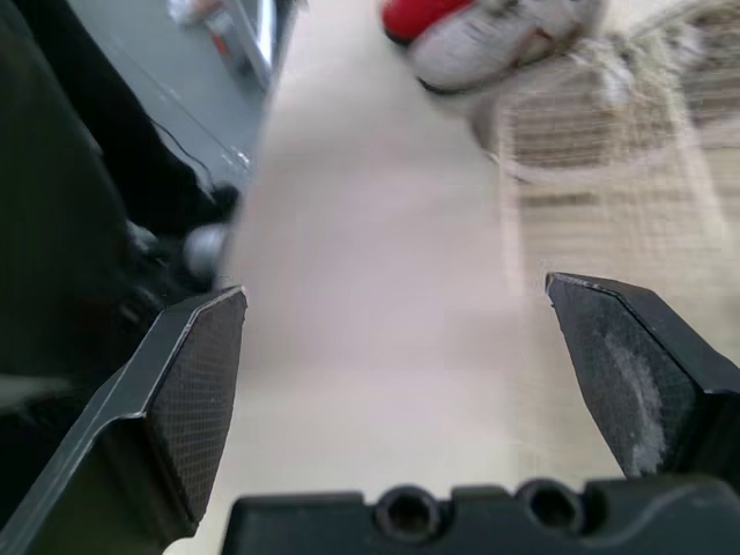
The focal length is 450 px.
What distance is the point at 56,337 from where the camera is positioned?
0.946 feet

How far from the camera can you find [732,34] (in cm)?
27.2

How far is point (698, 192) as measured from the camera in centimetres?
30.4

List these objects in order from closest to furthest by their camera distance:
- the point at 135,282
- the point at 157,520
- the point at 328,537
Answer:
the point at 328,537 < the point at 157,520 < the point at 135,282

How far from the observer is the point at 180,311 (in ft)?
0.25

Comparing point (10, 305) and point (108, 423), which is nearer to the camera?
point (108, 423)

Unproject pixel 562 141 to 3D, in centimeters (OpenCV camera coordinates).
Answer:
(12.8, -8.9, 29.1)

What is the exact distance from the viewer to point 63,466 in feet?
0.18

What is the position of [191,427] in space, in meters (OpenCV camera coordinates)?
(-0.028, 0.024, 0.070)

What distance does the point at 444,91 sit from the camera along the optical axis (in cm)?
39.0

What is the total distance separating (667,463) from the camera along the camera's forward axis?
64 mm

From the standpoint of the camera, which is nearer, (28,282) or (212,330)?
(212,330)

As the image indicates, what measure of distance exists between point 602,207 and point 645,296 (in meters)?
0.27

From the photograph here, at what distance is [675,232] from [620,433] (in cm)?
27.8

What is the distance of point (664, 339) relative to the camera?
66mm

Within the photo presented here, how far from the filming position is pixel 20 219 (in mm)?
253

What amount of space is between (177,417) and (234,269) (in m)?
0.29

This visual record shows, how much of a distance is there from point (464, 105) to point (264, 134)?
180 mm

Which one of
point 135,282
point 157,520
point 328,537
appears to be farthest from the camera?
point 135,282

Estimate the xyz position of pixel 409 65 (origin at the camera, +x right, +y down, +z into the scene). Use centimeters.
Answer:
(3.9, -19.7, 41.4)

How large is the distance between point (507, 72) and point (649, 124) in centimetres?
13.6
